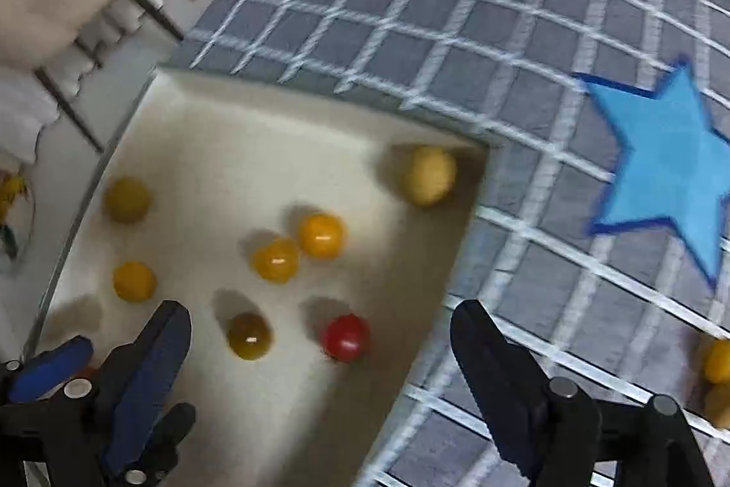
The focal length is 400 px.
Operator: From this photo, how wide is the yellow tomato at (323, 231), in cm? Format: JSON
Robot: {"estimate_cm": 2.0}
